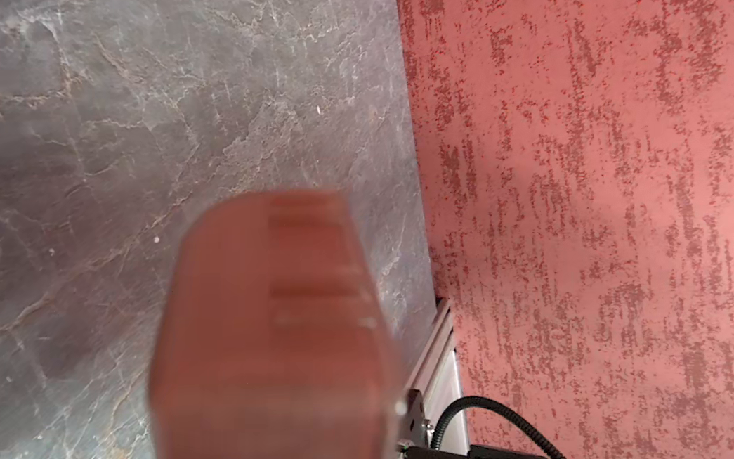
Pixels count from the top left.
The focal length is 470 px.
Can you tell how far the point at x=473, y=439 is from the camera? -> Approx. 78.6 centimeters
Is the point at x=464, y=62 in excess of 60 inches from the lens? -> No
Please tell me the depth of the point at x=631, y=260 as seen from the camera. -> Approx. 66.3 centimeters
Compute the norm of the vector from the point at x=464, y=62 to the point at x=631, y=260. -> Approx. 30.2 centimeters
